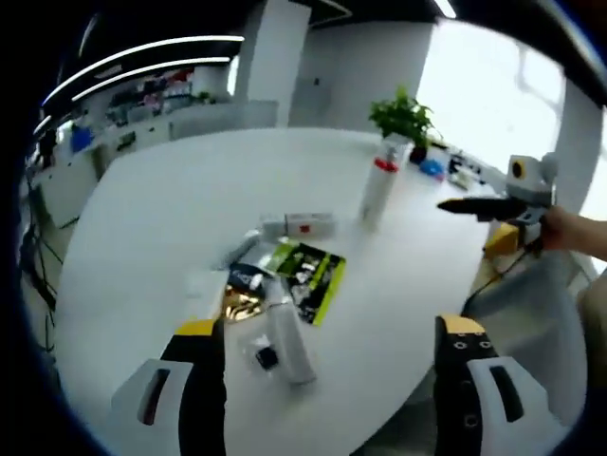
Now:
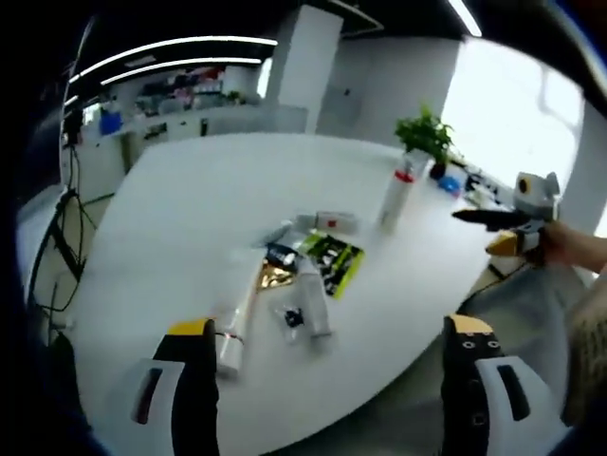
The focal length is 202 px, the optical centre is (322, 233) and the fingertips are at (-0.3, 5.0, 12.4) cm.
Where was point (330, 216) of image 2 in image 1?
[302, 220]
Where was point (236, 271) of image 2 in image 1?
[194, 302]
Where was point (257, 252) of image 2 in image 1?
[218, 275]
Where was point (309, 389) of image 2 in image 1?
[294, 440]
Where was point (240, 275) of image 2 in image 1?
[198, 308]
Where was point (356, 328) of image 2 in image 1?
[341, 359]
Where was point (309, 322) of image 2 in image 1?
[283, 368]
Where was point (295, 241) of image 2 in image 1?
[263, 255]
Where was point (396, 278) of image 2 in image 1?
[386, 287]
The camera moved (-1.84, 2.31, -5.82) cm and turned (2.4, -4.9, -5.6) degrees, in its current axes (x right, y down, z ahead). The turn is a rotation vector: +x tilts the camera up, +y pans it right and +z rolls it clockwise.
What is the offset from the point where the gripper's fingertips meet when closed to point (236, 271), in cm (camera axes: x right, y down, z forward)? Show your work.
In image 1: (194, 302)
Lens distortion: too large to triangulate
Depth ≈ 24.4 cm
Right of the camera ≈ -11.3 cm
Down from the camera ≈ 4.9 cm
From the fingertips = (right, down, depth) - fingertips = (-11.3, 4.9, 24.4) - (-0.3, 5.0, 12.4) = (-11.0, -0.1, 12.0) cm
Would the fingertips close on that exact spot? no
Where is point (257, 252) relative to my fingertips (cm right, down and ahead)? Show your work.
In image 1: (218, 275)
Lens distortion: too large to triangulate
Depth ≈ 28.9 cm
Right of the camera ≈ -9.7 cm
Down from the camera ≈ 2.8 cm
From the fingertips = (right, down, depth) - fingertips = (-9.7, 2.8, 28.9) - (-0.3, 5.0, 12.4) = (-9.4, -2.2, 16.5) cm
Would the fingertips close on that exact spot? no
